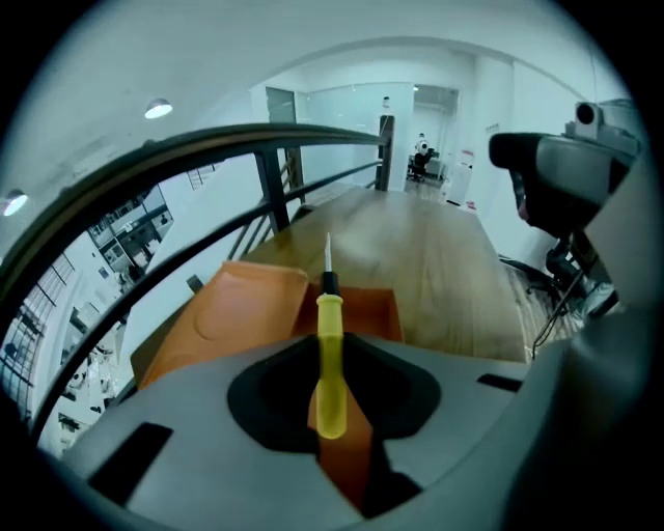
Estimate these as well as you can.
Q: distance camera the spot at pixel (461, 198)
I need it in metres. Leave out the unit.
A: 2.064
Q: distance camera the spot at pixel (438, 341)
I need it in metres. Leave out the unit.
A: 0.176
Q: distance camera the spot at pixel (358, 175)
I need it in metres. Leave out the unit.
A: 3.210
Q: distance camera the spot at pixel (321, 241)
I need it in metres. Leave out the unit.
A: 0.376
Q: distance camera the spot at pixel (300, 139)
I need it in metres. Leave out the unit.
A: 0.434
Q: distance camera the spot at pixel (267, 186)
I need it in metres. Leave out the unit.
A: 0.430
